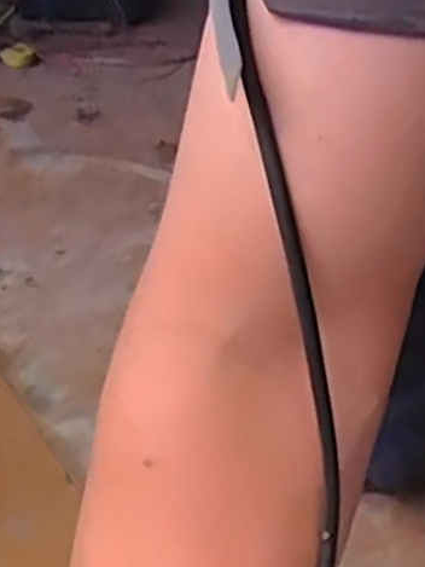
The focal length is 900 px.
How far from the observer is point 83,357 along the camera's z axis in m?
1.115

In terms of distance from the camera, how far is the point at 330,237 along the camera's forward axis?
252 mm

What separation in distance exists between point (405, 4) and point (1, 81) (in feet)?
6.205

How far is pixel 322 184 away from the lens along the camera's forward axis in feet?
0.815

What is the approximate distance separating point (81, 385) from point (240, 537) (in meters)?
0.829

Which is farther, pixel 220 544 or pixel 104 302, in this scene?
pixel 104 302

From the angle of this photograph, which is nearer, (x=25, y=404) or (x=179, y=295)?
(x=179, y=295)

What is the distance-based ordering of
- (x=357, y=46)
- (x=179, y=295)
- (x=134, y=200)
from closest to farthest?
(x=357, y=46) < (x=179, y=295) < (x=134, y=200)

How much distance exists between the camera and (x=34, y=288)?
4.211ft

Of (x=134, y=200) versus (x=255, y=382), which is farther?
(x=134, y=200)

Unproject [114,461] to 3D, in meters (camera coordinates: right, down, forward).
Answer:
(-0.029, 0.053, 0.265)

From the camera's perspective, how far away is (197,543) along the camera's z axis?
0.824 feet

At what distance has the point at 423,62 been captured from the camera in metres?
0.242

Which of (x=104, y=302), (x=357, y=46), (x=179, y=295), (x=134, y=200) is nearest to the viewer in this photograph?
(x=357, y=46)

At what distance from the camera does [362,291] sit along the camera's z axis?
265 mm

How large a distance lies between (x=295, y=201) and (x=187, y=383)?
0.060 m

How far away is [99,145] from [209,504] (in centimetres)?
153.1

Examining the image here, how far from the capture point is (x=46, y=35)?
88.55 inches

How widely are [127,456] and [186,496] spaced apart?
0.022 metres

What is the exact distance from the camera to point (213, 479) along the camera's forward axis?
0.255m

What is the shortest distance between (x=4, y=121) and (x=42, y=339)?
78.3 centimetres

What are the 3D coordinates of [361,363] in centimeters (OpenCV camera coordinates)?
(4.5, 2.4, 27.1)

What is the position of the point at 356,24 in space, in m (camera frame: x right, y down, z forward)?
(0.037, -0.065, 0.239)
